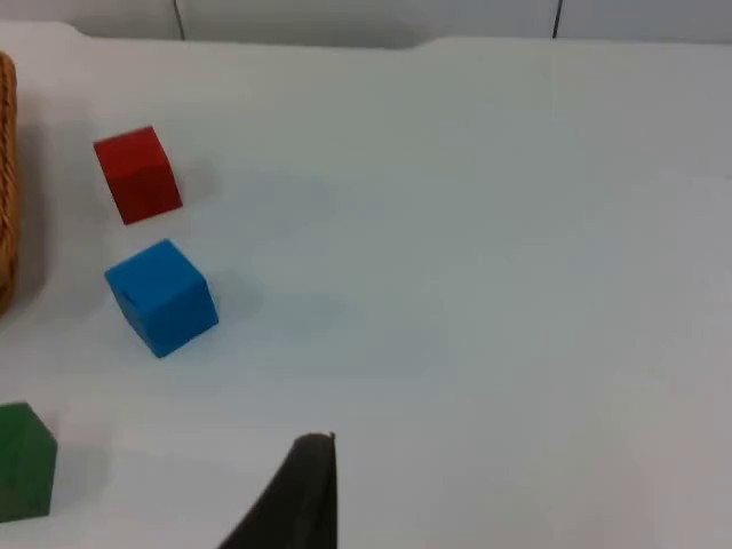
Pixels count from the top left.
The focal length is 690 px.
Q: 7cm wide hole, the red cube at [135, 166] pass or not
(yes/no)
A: Yes.
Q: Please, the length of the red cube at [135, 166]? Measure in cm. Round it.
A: Approx. 7cm.
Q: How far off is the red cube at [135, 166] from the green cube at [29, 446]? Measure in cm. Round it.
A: Approx. 23cm.
